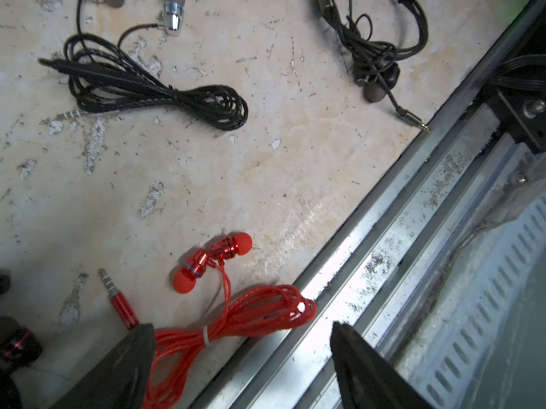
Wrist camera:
Input: distance gripper fingertips→the wired earphones seen at column 262, row 310? I need it in cm.
Output: 3.1 centimetres.
Input: Distance, please: fingertips to the black earphone coil seen at column 150, row 91. I need it in cm.
Output: About 11.9 centimetres straight-line.
